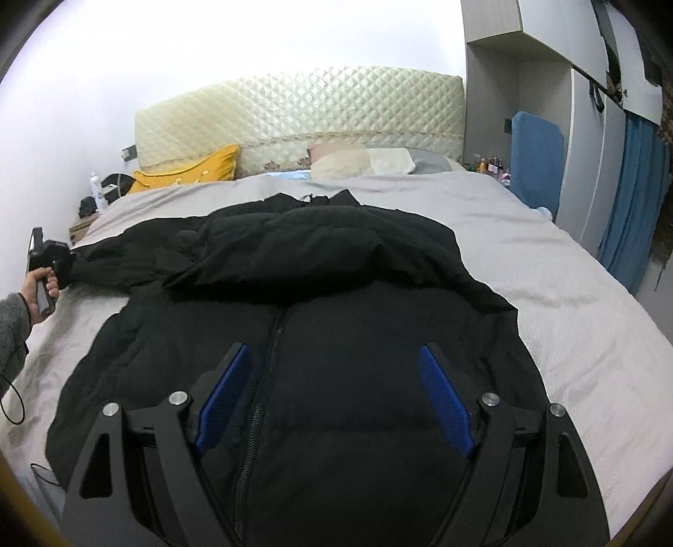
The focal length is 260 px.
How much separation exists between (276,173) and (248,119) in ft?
1.107

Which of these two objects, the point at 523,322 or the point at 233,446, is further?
the point at 523,322

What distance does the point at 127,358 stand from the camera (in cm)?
22.8

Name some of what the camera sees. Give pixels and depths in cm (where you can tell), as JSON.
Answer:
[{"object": "black jacket", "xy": [337, 337], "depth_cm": 24.5}, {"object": "yellow pillow", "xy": [189, 171], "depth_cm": 97.8}, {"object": "wardrobe", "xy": [547, 84]}, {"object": "quilted cream headboard", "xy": [303, 110], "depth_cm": 100.8}, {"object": "grey sleeve", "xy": [13, 333]}, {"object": "blue curtain", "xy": [639, 202]}]

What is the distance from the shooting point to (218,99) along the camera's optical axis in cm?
92.9

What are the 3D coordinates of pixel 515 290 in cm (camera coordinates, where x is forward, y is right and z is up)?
(33.8, 29.0, -1.9)

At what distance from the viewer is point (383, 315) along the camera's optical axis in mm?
268

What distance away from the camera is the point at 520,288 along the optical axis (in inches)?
13.38

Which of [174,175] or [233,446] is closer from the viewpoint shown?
[233,446]

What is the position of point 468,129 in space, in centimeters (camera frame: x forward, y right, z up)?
(106.6, 71.1, 78.3)

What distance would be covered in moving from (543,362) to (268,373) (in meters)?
0.325

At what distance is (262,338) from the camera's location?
0.252 m

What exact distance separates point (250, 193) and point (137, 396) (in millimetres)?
658

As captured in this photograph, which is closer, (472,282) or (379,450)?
(379,450)

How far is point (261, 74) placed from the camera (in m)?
0.897

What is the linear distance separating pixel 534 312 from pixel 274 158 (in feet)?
3.886

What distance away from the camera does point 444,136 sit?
107.0 cm

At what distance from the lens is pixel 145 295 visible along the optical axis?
33.5 centimetres
